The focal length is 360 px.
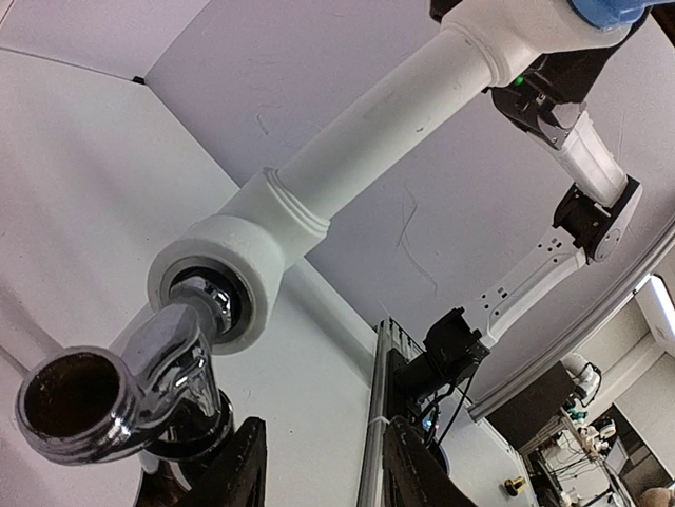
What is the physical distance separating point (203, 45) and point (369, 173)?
69.9 cm

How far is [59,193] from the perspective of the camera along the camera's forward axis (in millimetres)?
263

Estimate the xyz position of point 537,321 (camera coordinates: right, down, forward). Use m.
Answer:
(0.441, 0.157, 0.660)

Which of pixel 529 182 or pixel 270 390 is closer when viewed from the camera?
pixel 270 390

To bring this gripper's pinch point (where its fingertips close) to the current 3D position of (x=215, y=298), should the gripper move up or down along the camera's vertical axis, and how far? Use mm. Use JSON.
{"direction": "up", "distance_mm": 39}

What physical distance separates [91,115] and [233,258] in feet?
1.485

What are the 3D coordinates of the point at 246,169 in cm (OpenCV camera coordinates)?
(-15.7, -14.9, 66.8)

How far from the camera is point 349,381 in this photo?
452 millimetres

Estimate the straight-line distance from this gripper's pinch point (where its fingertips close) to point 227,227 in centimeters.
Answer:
6.4

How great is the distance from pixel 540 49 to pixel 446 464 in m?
0.549

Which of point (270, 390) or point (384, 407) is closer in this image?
point (270, 390)

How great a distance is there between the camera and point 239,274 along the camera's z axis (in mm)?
90

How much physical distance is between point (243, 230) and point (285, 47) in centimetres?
63.5

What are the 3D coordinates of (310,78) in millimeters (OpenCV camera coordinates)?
(-33, -312, 618)

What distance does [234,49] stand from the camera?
62.1 centimetres

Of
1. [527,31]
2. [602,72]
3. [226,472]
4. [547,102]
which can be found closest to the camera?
[226,472]

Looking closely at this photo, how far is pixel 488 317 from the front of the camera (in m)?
0.445

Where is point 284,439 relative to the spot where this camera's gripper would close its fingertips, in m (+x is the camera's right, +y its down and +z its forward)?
(-0.039, 0.118, 0.191)

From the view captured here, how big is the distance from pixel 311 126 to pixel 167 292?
595 mm

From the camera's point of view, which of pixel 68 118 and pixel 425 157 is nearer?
pixel 68 118

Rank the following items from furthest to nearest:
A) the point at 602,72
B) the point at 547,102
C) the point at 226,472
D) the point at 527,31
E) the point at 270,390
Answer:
the point at 602,72 > the point at 270,390 > the point at 547,102 > the point at 527,31 > the point at 226,472

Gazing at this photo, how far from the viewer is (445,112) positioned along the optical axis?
0.103m

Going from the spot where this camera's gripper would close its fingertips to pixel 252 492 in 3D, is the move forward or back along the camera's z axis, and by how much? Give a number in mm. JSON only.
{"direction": "back", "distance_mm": 19}

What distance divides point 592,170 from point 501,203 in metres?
0.287

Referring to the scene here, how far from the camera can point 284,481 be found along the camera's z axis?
0.814 ft

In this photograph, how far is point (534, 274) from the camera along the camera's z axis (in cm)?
42.3

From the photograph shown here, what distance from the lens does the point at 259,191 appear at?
10.8 centimetres
